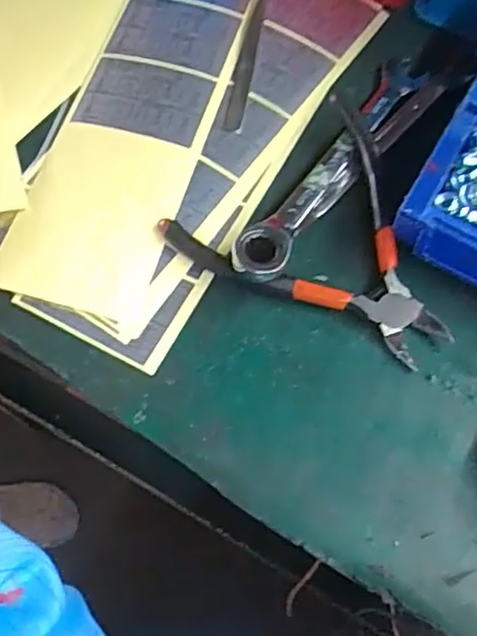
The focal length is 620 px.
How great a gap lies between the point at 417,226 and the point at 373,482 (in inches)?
4.90

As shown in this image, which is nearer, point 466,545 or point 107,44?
point 466,545

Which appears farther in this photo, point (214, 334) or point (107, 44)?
point (107, 44)

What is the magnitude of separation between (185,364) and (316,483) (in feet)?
0.280

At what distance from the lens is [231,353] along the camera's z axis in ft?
1.017

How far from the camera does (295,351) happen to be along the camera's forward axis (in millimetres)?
311

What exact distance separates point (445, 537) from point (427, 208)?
0.495 ft

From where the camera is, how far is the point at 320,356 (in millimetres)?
308

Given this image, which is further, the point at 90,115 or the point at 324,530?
the point at 90,115

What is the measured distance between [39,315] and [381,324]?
0.174 metres

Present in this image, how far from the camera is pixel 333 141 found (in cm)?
34.6

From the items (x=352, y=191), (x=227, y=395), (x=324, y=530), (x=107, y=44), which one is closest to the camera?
(x=324, y=530)

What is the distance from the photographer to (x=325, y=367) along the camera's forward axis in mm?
307

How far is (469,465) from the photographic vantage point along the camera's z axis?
0.953 ft

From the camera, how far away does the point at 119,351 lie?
12.15 inches

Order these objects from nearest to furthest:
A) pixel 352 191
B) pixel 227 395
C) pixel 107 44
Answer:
1. pixel 227 395
2. pixel 352 191
3. pixel 107 44

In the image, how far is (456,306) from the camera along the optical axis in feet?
1.034

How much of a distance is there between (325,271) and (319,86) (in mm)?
125

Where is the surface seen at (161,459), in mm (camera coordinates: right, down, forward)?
(-106, 193, 835)

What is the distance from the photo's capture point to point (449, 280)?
31.9 cm

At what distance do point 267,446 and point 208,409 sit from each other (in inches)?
1.30

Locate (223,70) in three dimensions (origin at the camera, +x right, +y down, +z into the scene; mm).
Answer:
(-9, -149, 371)

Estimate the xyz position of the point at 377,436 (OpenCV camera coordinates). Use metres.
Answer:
(0.066, 0.056, 0.294)
